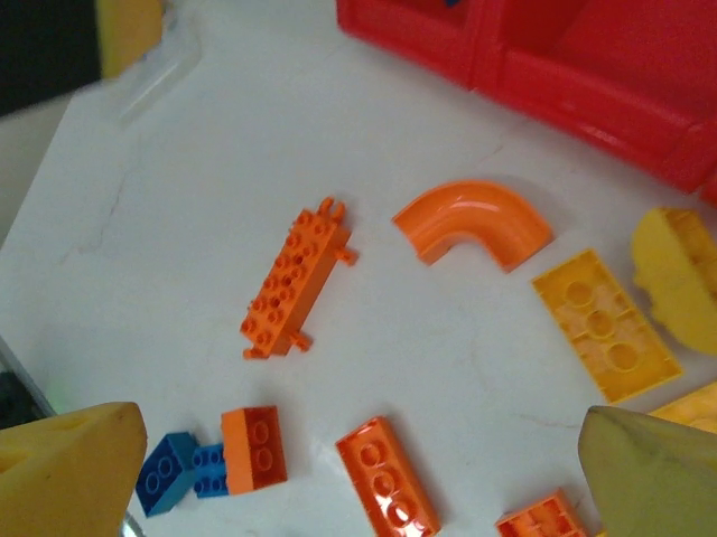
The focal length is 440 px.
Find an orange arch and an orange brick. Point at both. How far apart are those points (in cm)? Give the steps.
Orange arch: at (484, 213), depth ~ 23.9 cm
Orange brick: at (250, 430), depth ~ 26.7 cm
Difference in the image plane ~ 18.6 cm
Depth difference = 26.7 - 23.9 = 2.8 cm
Straight-line distance = sqrt(difference in the image plane**2 + depth difference**2) = sqrt(18.6**2 + 2.8**2) = 18.8 cm
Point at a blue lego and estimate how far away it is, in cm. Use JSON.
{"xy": [165, 480], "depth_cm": 29.7}
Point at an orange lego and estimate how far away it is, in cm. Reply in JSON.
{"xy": [399, 509], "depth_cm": 22.9}
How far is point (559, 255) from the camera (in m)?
0.227
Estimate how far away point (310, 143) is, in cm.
33.2
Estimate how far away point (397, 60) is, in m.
0.309
